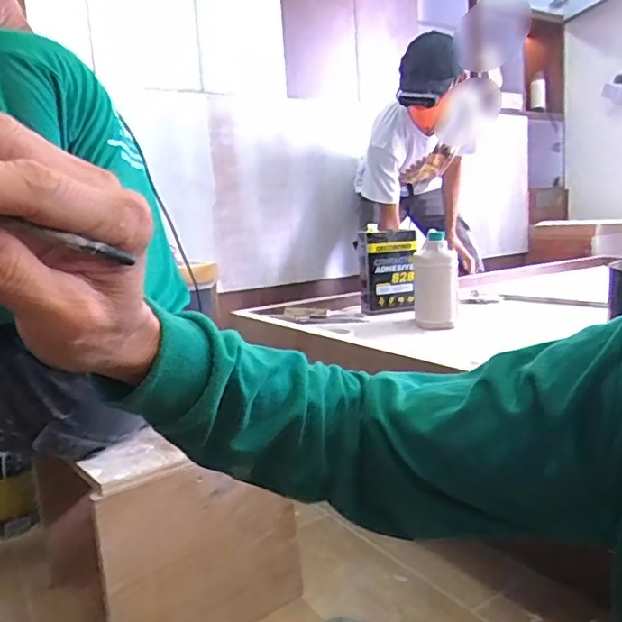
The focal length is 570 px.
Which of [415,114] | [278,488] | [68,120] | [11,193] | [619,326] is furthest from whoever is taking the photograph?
[415,114]

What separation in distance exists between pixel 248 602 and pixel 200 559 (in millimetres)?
134

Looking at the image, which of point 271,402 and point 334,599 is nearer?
point 271,402

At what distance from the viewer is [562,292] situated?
2.487 meters

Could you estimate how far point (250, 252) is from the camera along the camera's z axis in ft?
6.997

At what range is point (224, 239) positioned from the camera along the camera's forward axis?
6.852ft

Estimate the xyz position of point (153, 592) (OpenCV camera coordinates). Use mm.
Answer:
(-233, 418, 852)

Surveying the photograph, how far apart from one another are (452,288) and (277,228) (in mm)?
871

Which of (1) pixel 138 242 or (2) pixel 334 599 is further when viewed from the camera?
(2) pixel 334 599

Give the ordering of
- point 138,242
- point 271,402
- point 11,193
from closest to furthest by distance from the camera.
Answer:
point 11,193 → point 138,242 → point 271,402

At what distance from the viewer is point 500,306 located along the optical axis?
175.8 centimetres

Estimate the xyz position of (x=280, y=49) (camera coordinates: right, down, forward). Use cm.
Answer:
(-11.4, -98.8, 216.7)

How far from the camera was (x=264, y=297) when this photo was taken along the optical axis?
7.158ft

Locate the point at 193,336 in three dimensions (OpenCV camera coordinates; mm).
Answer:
(-63, 14, 306)

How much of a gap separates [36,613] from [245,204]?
142.8 centimetres

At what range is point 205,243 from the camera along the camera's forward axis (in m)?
2.069

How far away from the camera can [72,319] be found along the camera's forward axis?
215mm

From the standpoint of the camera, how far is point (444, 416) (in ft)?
1.180

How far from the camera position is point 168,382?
292 millimetres

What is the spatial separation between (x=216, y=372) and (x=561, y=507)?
21.2 cm

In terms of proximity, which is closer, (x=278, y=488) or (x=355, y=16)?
(x=278, y=488)

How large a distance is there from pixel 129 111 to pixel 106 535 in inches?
61.82

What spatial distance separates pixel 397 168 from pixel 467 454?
5.497 feet
